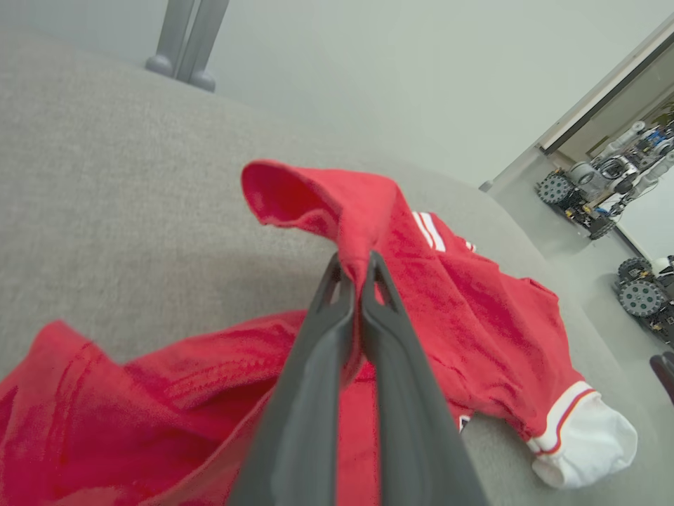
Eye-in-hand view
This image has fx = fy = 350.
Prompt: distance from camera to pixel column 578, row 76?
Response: 0.863 meters

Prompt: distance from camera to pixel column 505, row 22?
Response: 0.672 meters

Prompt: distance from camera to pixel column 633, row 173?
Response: 2.372 meters

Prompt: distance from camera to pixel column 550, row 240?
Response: 2.152 meters

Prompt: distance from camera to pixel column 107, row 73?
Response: 0.263 meters

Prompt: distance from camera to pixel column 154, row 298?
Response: 0.169 meters

